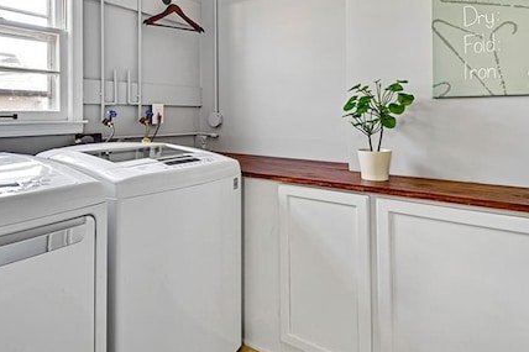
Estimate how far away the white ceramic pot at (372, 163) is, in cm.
168.6
